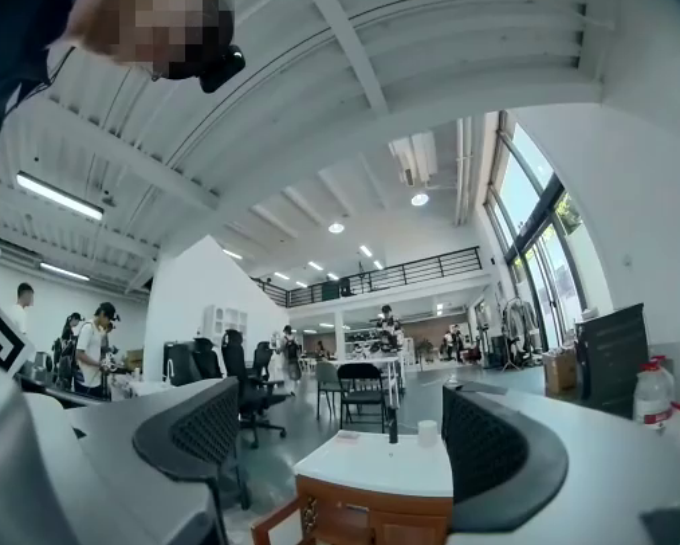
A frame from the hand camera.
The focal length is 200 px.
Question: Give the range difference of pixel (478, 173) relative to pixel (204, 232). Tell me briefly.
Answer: Measured from the camera, pixel (478, 173) sits behind pixel (204, 232) by 2.05m.

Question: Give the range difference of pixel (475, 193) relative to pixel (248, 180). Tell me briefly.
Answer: Measured from the camera, pixel (475, 193) sits behind pixel (248, 180) by 3.12m.

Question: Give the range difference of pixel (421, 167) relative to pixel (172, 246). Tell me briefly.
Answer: Measured from the camera, pixel (421, 167) sits behind pixel (172, 246) by 2.40m.

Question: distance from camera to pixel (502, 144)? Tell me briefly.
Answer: Measured from the camera, pixel (502, 144) is 3.14m away.

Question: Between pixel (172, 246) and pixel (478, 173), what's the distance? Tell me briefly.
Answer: Pixel (478, 173) lies at a distance from pixel (172, 246) of about 6.35m.

